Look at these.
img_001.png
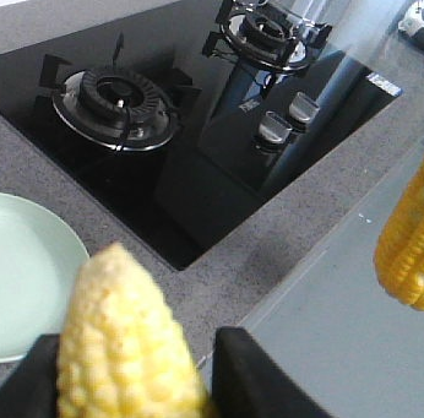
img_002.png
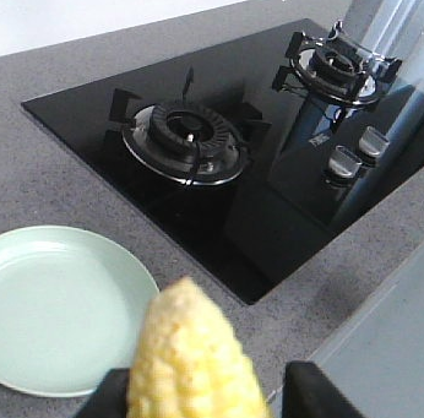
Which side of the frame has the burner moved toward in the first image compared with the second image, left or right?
left
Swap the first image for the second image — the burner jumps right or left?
right
